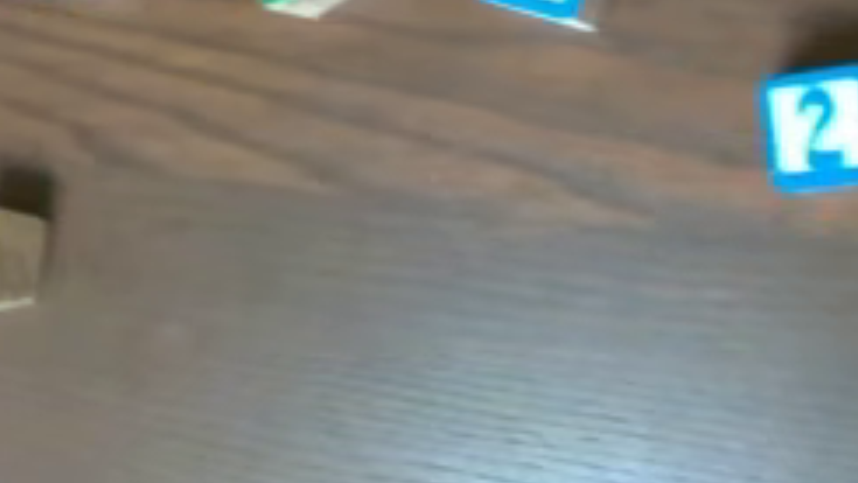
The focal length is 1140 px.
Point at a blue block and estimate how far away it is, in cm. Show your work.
Position in the image: (828, 134)
Edge pixels: (817, 73), (834, 187)
Apparent span = √((834 - 817)² + (187 - 73)²) = 115 px
Real span ≈ 3.0 cm
Depth = focal length × real span / apparent span = 1140 × 3.0 / 115 = 29.7 cm
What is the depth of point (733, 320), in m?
0.327
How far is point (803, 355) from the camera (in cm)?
32.1
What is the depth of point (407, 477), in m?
0.355
